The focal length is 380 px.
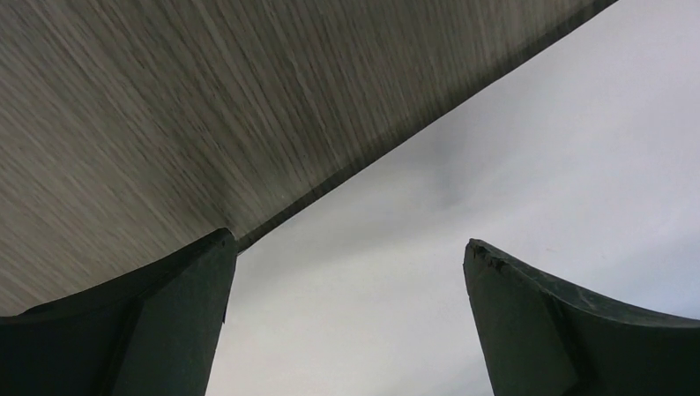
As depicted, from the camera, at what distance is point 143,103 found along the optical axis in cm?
12.6

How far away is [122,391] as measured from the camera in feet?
0.254

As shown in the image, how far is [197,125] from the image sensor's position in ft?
0.431

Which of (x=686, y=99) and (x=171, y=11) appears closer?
(x=171, y=11)

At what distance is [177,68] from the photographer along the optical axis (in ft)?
0.400

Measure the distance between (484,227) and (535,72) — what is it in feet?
0.227

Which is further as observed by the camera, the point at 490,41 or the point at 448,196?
the point at 448,196

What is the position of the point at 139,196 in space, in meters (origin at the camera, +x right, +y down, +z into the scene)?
(-0.077, -0.001, 0.141)

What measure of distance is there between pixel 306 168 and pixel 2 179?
0.103 metres

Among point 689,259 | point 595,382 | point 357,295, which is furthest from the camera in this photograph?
point 689,259

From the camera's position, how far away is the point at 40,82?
0.388ft

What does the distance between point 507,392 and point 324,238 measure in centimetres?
8.7

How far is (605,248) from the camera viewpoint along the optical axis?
19.2cm

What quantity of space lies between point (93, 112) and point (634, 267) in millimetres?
260

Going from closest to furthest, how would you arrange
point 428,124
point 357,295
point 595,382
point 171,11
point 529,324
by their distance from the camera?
point 595,382 → point 529,324 → point 171,11 → point 428,124 → point 357,295

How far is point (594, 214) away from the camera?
0.590ft

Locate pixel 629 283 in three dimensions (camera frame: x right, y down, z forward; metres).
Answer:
(0.157, 0.048, 0.209)

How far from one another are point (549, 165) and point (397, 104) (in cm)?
7.5

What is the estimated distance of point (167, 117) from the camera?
129 millimetres

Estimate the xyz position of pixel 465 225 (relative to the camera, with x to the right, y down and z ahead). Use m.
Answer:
(0.052, 0.012, 0.170)

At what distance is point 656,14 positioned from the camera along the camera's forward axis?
137mm

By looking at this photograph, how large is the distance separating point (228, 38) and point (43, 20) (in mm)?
51
